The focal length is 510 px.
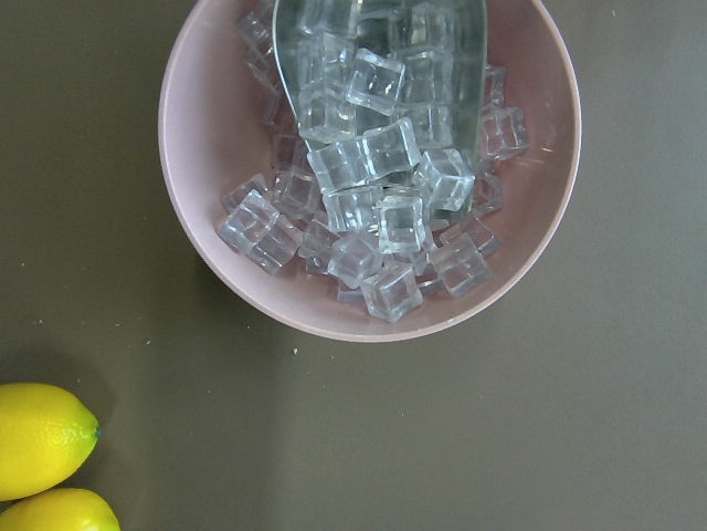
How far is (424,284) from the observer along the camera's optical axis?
273mm

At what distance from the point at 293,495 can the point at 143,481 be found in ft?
0.339

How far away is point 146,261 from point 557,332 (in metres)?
0.281

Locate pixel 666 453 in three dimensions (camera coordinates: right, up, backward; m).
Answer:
(0.214, -0.130, -0.350)

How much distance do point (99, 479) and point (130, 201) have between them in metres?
0.191

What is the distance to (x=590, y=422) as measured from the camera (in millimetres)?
348

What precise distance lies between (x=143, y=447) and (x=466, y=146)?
0.944 ft

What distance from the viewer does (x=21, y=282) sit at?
0.343m

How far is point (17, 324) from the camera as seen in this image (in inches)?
13.56

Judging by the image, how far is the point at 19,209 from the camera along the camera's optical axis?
0.341 m

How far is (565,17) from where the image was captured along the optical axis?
336 mm

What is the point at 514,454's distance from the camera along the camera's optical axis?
0.349 meters

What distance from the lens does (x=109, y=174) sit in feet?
1.114

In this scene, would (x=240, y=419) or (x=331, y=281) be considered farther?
(x=240, y=419)

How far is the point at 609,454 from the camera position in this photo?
350mm

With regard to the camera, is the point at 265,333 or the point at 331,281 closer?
the point at 331,281

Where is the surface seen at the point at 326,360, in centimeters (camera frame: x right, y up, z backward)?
(-1.9, -6.5, -34.6)

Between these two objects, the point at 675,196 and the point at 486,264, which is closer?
the point at 486,264

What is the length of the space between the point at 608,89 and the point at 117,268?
0.348 meters

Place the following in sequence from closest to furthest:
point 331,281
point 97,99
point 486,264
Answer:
1. point 486,264
2. point 331,281
3. point 97,99

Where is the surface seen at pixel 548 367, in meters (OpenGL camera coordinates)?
(0.131, -0.070, -0.347)

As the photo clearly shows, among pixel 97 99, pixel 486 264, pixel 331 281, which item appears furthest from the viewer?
pixel 97 99

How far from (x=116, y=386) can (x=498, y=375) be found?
0.260 metres
